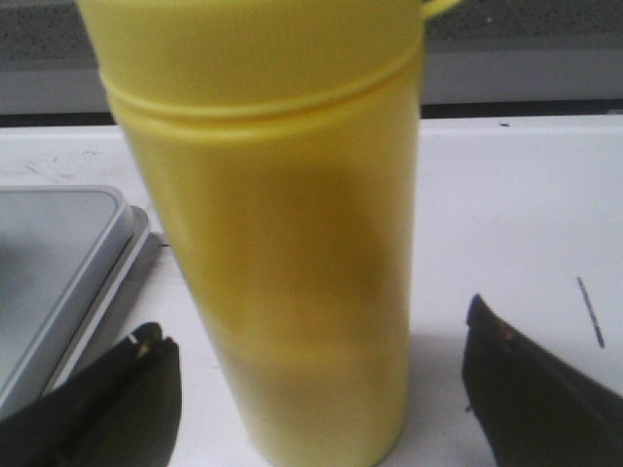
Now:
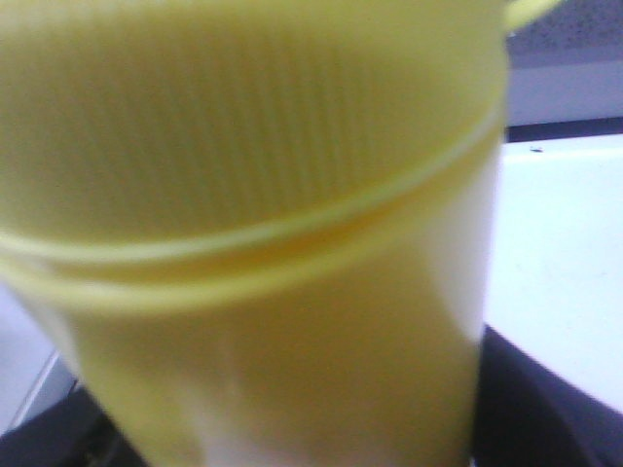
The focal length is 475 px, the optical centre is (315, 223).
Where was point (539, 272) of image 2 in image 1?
[491, 222]
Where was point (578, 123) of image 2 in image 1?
[543, 103]
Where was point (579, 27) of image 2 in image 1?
[546, 18]
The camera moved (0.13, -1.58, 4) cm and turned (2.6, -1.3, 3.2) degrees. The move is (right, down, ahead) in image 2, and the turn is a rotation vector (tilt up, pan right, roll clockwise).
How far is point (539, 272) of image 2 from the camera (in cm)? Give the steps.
Same point in image 1: (491, 222)
Lens distortion: small
With the camera's turn undone = (491, 222) rotated by (-2.6, 1.3, -3.2) degrees = (504, 233)
Disparity in y = 233 - 272 = -39 px
Pixels from centre = 233 - 223 = 10 px
Depth = (focal length × move down - pixels from centre × move ahead) / disparity = (475 × (-1.58) - 10 × 4) / (-39) = (-750.5 - 40) / (-39) = -790.5 / (-39) = 20.3 cm
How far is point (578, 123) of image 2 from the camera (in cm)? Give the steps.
Same point in image 1: (543, 103)
Lens distortion: small
With the camera's turn undone = (543, 103) rotated by (-2.6, 1.3, -3.2) degrees = (547, 112)
Disparity in x = 547 - 578 = -31 px
Pixels from centre = 547 - 315 = 232 px
Depth = (focal length × move right - pixels from centre × move ahead) / disparity = (475 × 0.13 - 232 × 4) / (-31) = (61.75 - 928) / (-31) = -866.25 / (-31) = 27.9 cm
